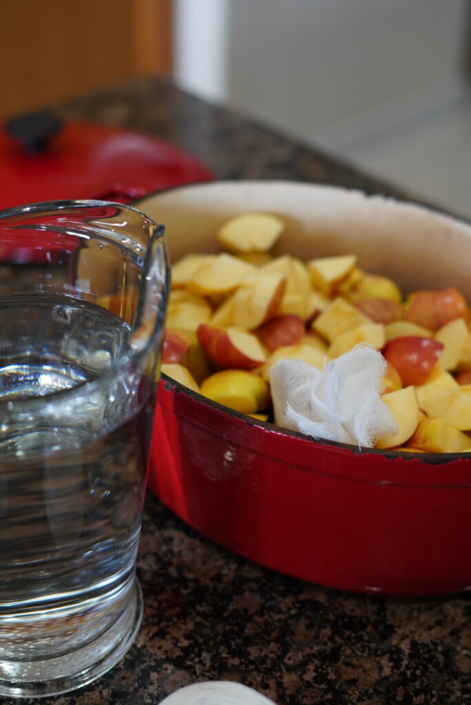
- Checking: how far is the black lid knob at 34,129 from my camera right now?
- 99.6 centimetres
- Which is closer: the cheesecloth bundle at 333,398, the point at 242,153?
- the cheesecloth bundle at 333,398
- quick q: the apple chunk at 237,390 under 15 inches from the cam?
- no
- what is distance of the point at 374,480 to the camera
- 64.7 centimetres
